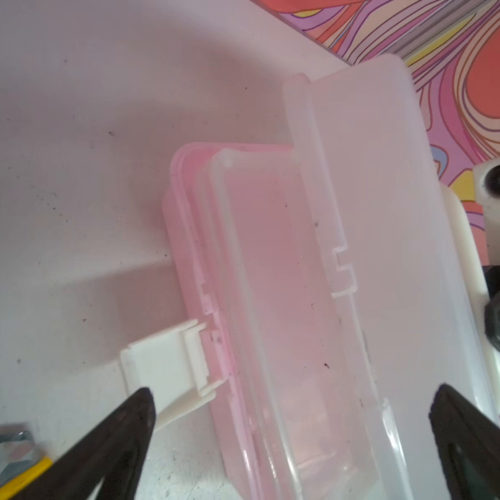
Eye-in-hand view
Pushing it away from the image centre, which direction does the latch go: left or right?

left

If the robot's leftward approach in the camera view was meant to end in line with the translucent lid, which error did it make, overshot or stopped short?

overshot

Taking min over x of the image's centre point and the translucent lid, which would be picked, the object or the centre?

the centre

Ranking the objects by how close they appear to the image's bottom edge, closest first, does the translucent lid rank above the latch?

no

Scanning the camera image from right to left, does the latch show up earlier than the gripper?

no

